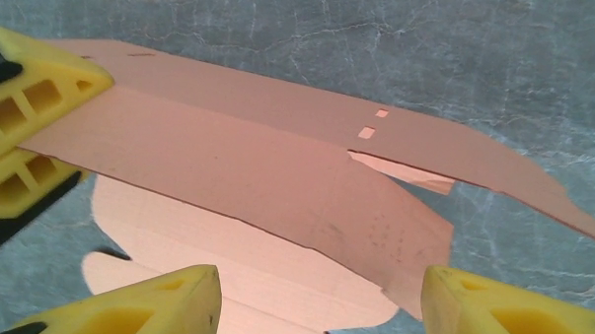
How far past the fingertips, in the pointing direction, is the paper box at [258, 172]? 0.04 m
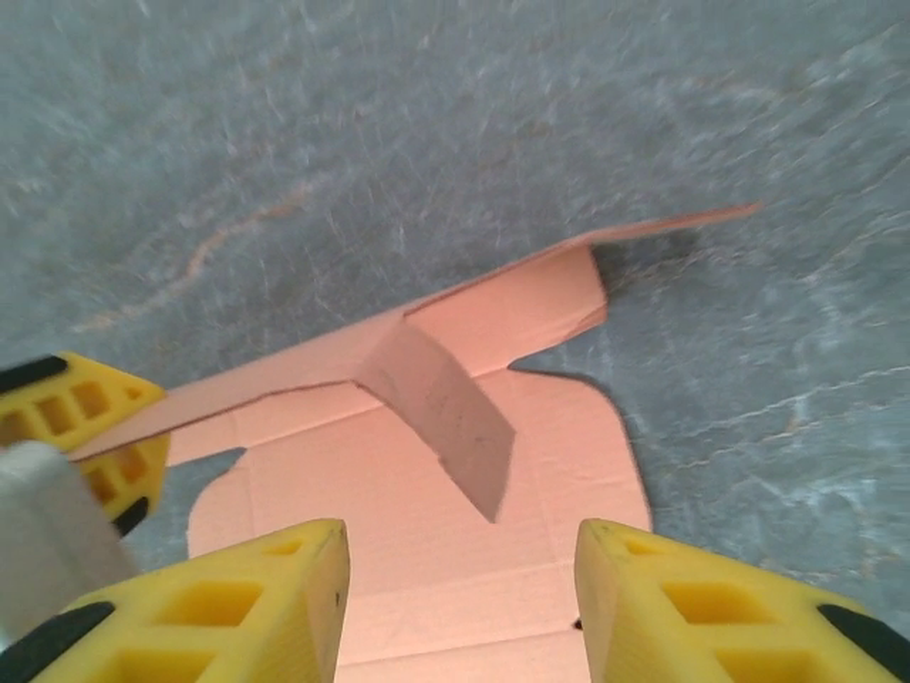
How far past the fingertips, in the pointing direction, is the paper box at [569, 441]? 0.11 m
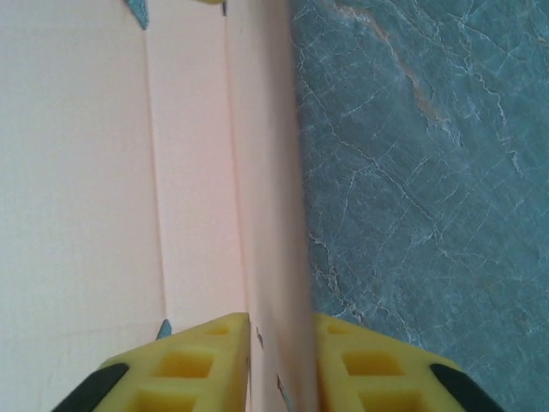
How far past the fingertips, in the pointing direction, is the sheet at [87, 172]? 0.07 m
